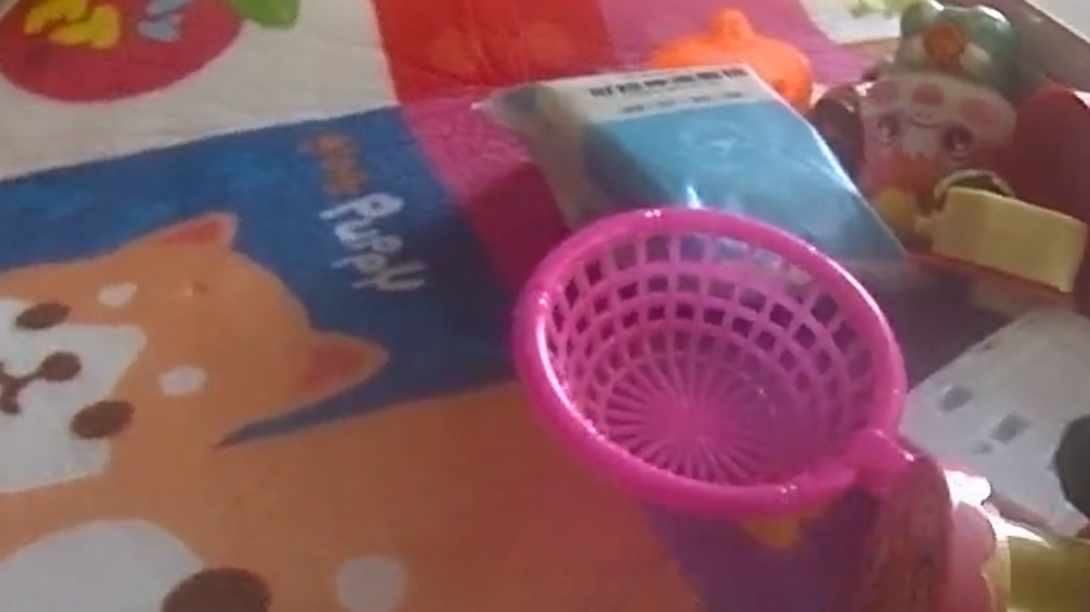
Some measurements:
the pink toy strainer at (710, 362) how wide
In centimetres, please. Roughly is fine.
~8 centimetres
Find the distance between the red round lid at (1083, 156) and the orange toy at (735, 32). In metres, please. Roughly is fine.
~0.14 metres
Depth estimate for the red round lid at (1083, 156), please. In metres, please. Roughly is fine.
~0.27 metres
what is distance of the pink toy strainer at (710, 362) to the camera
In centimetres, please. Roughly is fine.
~26 centimetres
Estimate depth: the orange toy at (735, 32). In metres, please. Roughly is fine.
~0.37 metres
